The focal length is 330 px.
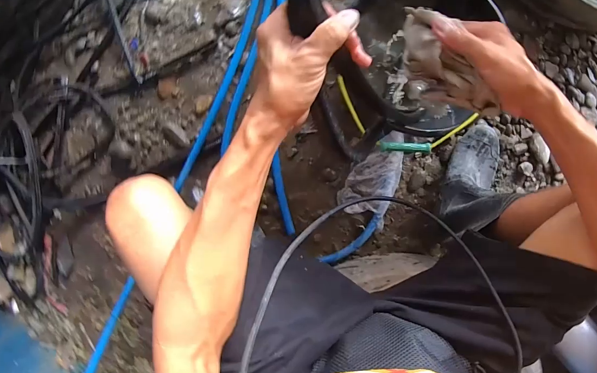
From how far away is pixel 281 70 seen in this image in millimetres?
259

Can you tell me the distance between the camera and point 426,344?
0.322 m

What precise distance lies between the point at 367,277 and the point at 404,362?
267 mm

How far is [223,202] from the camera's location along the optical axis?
27.9 cm

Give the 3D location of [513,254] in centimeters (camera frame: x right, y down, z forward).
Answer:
(26.1, 8.1, 34.2)

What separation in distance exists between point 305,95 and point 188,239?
15.6 cm

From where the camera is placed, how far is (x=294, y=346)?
346mm

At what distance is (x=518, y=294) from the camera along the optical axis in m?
0.305

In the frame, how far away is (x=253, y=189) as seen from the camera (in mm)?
296

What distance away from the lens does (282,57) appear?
26.2cm

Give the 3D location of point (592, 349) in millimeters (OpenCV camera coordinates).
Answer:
(694, 395, 499)

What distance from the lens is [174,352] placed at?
0.258 metres

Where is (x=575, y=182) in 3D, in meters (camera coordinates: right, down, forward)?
(0.256, -0.011, 0.234)

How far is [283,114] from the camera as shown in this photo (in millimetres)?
275
